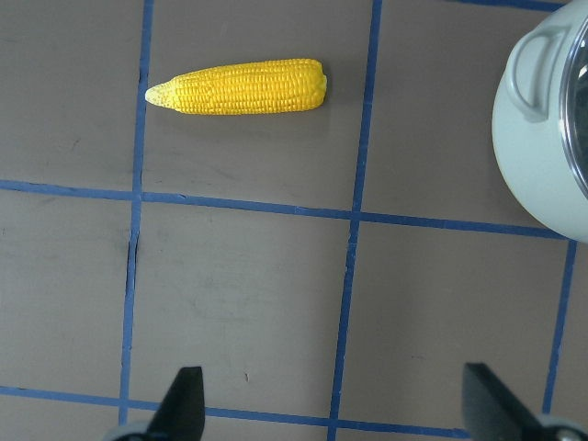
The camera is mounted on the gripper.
[request] Work out how much the end effector should move sideways and vertically to point at the corn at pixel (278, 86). Reply in plain English.
[reply] Roughly 3.0 centimeters to the left and 16.0 centimeters up.
[request] How far sideways must you move the gripper to be aligned with the lid? Reply in plain English.
[reply] Just about 19.6 centimeters to the right.
[request] My fingers vs the pot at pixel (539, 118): how far apart, left to right? Reply in plain English.
[reply] It comes to 17.9 centimeters to the right.
[request] From the tips of the fingers, how far forward along the approach axis is the corn? Reply in plain English.
[reply] 26.4 centimeters more.
[request] Does the TCP fall short of the pot after 8 centimeters along its heading?
[reply] Yes.
[request] Forward gap along the gripper's pointing direction between gripper tips and the lid? Reply in plain English.
[reply] 17.2 centimeters from the fingertips.
